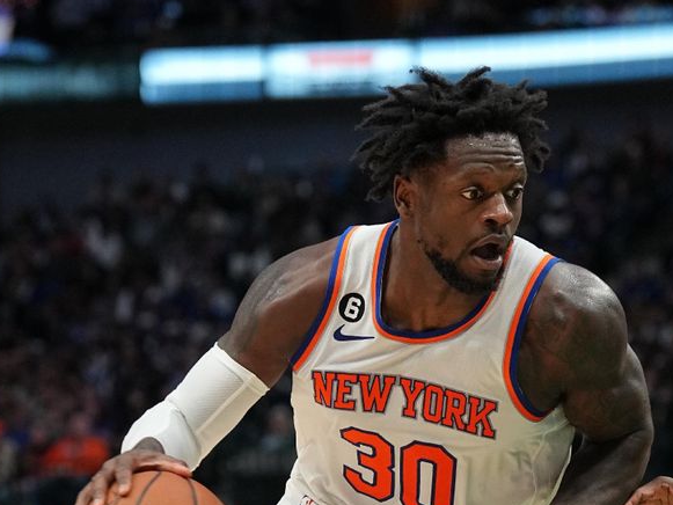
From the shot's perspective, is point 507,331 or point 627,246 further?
point 627,246

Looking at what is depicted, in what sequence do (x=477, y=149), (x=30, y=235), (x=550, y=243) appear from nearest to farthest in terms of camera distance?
(x=477, y=149)
(x=550, y=243)
(x=30, y=235)

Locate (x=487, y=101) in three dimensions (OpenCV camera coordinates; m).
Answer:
(0.46, -0.47, 4.66)

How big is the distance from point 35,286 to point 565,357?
18.4 meters

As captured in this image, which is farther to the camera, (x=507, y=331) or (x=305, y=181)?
(x=305, y=181)

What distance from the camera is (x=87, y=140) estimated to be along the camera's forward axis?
26.5 metres

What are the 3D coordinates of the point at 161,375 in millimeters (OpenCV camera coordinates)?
(-2062, 1454, 17867)

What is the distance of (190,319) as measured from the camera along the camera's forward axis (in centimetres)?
1998

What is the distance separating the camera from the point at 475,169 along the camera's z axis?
454 centimetres

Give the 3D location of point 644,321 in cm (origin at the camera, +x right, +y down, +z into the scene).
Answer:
(342, 76, 1674)

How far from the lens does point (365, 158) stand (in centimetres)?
493

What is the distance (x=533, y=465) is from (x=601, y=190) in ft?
54.3

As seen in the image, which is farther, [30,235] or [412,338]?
[30,235]

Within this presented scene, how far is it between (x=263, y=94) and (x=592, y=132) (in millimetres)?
5330

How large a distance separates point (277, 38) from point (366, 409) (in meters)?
20.2

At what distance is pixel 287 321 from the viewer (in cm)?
489

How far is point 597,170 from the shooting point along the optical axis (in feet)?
70.5

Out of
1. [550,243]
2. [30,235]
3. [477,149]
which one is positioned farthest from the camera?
[30,235]

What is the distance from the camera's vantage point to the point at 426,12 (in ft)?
81.6

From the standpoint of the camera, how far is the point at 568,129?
24.0 meters

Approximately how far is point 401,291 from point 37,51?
2145 centimetres

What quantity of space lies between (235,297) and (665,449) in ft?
25.8

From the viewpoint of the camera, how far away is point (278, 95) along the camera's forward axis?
24.6 metres
